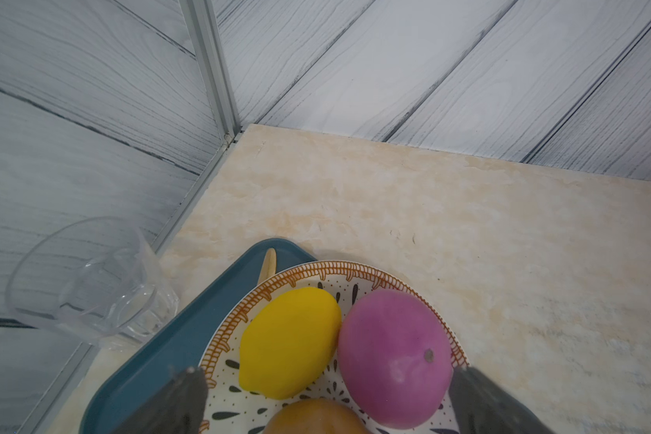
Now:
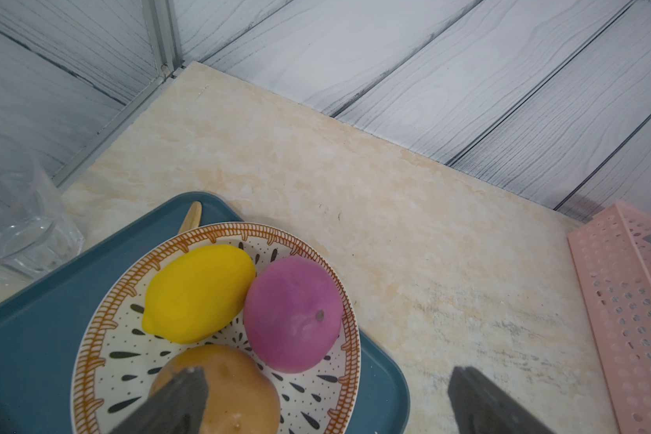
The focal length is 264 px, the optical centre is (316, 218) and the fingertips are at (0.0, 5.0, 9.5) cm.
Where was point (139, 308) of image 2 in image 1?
[233, 363]
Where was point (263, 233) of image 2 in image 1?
[341, 269]
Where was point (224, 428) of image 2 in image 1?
out of view
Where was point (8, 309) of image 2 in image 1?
[124, 375]
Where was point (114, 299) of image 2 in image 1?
[211, 356]
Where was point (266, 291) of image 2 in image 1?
[361, 332]
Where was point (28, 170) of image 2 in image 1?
[134, 243]
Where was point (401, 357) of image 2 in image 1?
[531, 399]
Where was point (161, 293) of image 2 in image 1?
[254, 346]
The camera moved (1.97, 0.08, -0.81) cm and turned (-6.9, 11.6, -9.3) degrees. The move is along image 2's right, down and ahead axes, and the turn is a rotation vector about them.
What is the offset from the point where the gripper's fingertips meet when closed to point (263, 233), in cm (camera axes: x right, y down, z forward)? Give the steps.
Match in image 1: (341, 269)
Lens distortion: small
With the camera's turn undone = (341, 269) rotated by (6.9, -11.6, 9.3) degrees = (282, 236)
Disparity in x = 282 - 263 = 19 px
Pixels from centre = 282 - 316 = -34 px
Depth = (focal length * move right - pixels from centre * move ahead) / disparity = (264 * 1.97 - (-34) * (-0.81)) / 19 = (520.08 - 27.54) / 19 = 492.54 / 19 = 25.9 cm
Right of the camera ≈ -5.2 cm
Down from the camera ≈ 1.3 cm
From the fingertips = (right, down, depth) - fingertips = (-5.2, 1.3, 25.9) - (0.0, 5.0, 9.5) = (-5.2, -3.7, 16.4) cm
Between the fingers? no
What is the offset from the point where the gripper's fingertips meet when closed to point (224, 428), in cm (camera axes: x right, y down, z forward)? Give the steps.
Match in image 1: out of view, so can't triangulate
Estimated depth ≈ 16.1 cm
Right of the camera ≈ -5.7 cm
Down from the camera ≈ 12.0 cm
From the fingertips = (right, down, depth) - fingertips = (-5.7, 12.0, 16.1) - (0.0, 5.0, 9.5) = (-5.7, 7.0, 6.6) cm
Between the fingers? no
